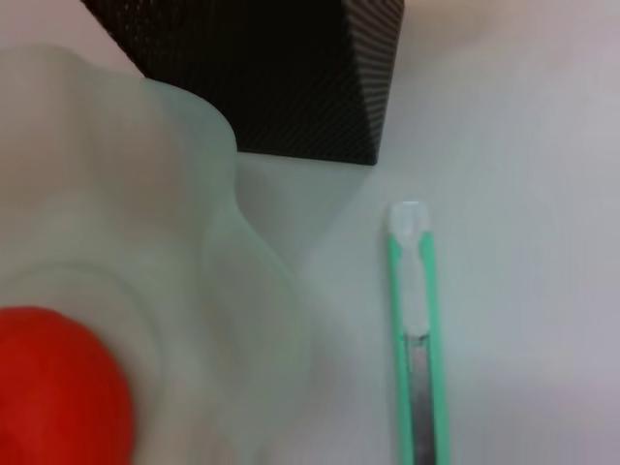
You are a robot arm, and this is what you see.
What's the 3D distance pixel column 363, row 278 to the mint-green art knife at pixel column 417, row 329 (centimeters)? 2.6cm
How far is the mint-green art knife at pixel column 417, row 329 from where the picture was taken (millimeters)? 204mm
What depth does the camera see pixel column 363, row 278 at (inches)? 8.5in
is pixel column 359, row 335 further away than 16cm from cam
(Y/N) Y
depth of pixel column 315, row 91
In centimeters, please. 17.9cm
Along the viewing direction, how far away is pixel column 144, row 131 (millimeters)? 199mm
